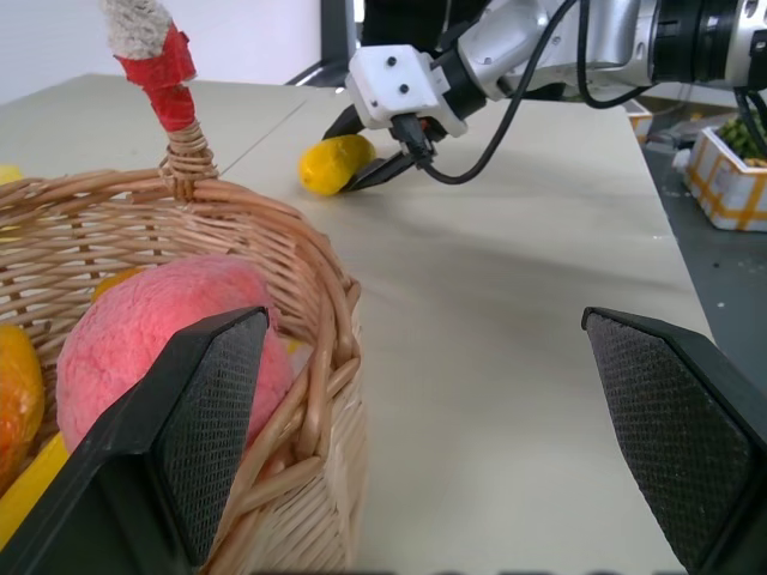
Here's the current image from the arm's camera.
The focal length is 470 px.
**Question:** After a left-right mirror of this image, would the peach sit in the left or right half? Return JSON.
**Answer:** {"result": "right"}

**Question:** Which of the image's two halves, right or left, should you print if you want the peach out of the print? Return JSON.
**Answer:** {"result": "right"}

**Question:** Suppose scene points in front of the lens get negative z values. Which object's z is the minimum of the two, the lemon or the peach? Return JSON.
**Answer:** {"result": "the lemon"}

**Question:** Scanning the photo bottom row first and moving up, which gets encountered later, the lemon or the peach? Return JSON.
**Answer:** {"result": "the lemon"}

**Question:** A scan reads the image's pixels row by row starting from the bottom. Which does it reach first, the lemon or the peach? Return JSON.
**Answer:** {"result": "the peach"}

